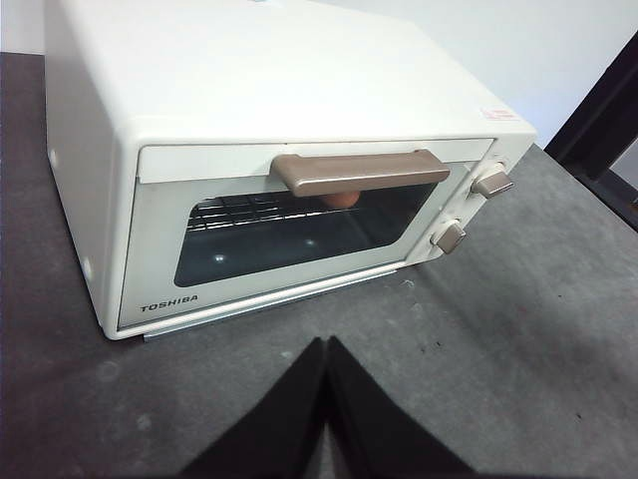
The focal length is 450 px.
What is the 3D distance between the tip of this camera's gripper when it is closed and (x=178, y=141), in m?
0.145

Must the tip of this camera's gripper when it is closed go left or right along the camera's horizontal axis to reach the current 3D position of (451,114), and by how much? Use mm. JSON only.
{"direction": "right", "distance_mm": 100}

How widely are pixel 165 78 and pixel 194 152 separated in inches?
2.02

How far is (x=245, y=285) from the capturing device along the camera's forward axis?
364 mm

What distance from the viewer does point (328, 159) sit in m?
0.278

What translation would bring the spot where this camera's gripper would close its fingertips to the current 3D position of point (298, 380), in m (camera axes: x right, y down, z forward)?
(-0.007, 0.000, -0.029)

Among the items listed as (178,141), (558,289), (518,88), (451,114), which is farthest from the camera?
(518,88)

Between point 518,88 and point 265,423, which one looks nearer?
point 265,423

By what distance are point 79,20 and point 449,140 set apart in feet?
0.837

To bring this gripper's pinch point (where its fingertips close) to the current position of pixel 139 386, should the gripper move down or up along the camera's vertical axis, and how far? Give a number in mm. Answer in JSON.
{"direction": "down", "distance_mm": 78}

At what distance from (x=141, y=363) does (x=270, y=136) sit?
209 millimetres

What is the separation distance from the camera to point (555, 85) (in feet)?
4.353

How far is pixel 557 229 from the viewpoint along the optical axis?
2.507 ft

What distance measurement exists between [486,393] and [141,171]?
1.270ft

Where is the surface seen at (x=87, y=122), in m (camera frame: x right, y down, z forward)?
(-0.136, -0.067, 0.260)

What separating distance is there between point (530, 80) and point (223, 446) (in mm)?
1365

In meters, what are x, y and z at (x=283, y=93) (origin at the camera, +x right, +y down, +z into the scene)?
(-0.027, -0.093, 0.287)

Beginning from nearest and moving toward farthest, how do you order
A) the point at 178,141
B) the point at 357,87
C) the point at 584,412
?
1. the point at 178,141
2. the point at 357,87
3. the point at 584,412

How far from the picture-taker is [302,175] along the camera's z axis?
0.257 m

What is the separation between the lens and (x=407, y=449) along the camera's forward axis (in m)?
0.069

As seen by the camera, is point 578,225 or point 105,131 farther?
point 578,225

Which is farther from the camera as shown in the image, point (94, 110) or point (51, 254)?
point (51, 254)

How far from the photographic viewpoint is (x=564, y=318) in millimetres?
590

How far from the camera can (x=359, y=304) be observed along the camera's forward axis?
47.1cm

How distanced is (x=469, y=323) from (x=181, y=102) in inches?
15.76

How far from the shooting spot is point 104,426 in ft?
1.004

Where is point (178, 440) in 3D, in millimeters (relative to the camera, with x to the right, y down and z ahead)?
(-103, 140, 318)
